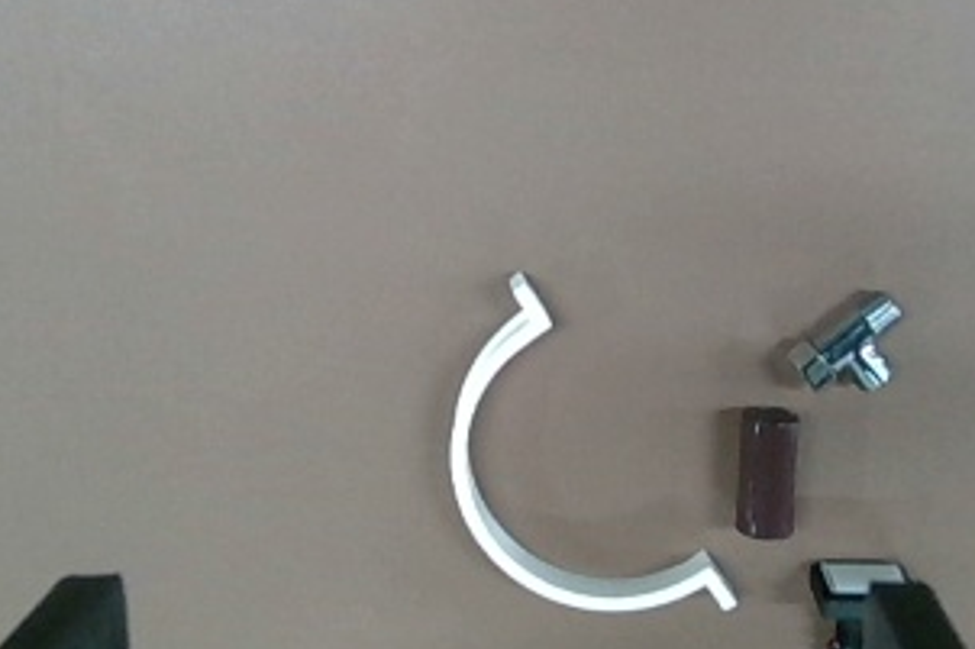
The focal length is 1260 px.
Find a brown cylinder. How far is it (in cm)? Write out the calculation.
Pixel: (769, 431)
Opposite edges: (764, 538), (770, 409)
Apparent span = sqrt((770 - 764)^2 + (538 - 409)^2) = 129 px
Physical span ≈ 6.5 cm
Depth = focal length * physical span / apparent span = 1260 * 6.5 / 129 = 63.5 cm
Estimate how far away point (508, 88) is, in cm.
61.8
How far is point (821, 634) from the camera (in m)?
0.657
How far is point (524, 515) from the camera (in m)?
0.643
